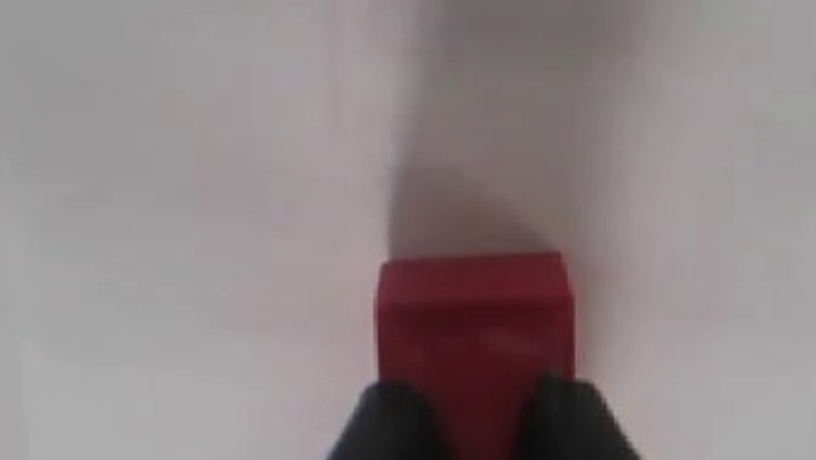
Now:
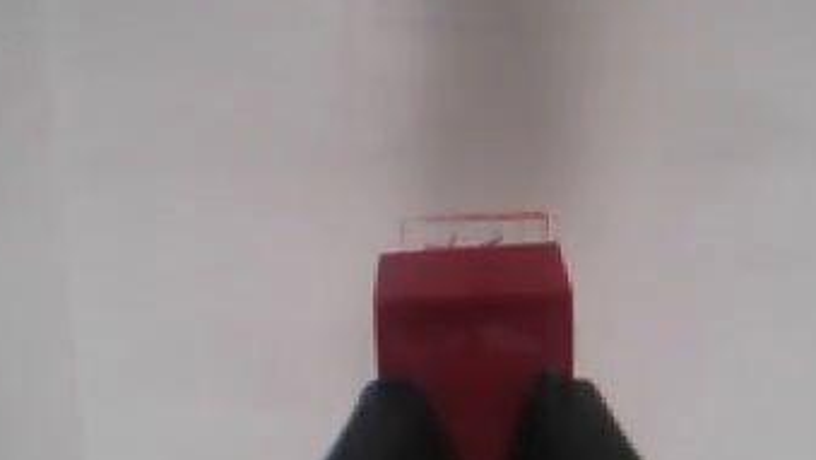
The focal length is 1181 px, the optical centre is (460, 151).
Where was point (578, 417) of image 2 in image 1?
on the gripper
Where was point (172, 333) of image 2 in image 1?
out of view
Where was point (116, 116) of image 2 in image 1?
out of view
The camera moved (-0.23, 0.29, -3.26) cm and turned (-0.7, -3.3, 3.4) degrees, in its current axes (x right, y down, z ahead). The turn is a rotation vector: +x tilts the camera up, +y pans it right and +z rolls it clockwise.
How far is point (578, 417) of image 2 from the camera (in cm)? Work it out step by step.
In image 1: it moves with the camera, so can't triangulate
Depth ≈ 10.5 cm
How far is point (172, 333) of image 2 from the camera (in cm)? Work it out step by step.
In image 1: out of view, so can't triangulate
Depth ≈ 16.3 cm
